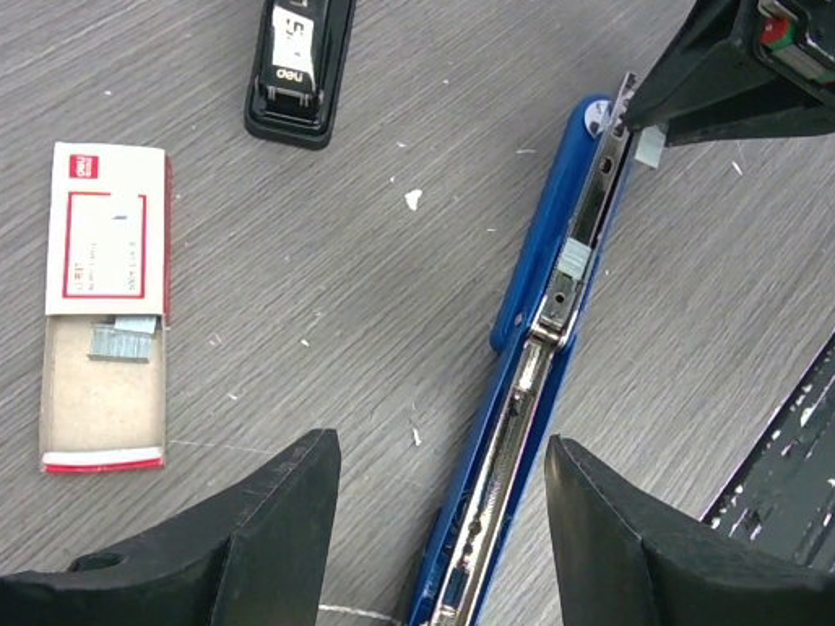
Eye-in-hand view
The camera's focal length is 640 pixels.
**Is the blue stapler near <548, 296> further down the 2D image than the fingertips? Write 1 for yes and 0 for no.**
0

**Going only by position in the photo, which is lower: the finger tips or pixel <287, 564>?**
pixel <287, 564>

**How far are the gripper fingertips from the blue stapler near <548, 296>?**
~12.5 cm

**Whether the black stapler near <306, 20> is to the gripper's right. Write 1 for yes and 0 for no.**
0

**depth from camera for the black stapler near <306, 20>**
~23.7 cm

